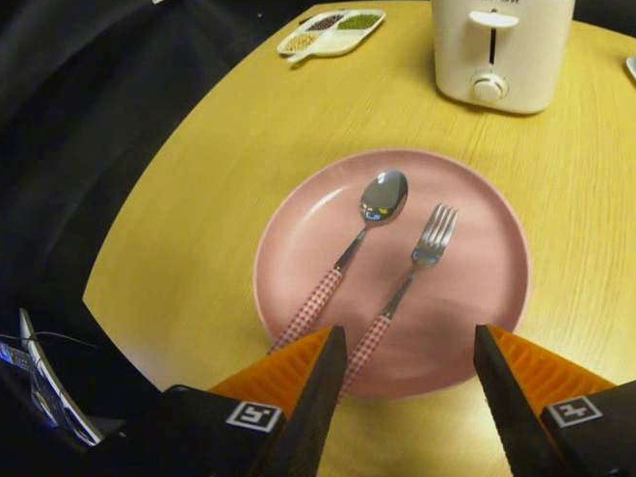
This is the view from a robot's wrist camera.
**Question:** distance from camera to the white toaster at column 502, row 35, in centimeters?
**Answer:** ~16.2 centimeters

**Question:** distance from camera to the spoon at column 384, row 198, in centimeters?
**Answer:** ~24.4 centimeters

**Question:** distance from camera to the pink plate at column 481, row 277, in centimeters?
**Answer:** ~19.7 centimeters

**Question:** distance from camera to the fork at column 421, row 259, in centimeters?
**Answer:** ~21.6 centimeters

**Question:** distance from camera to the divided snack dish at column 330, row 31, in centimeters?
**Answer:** ~41.2 centimeters

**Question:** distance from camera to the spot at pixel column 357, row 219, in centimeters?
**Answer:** ~25.3 centimeters

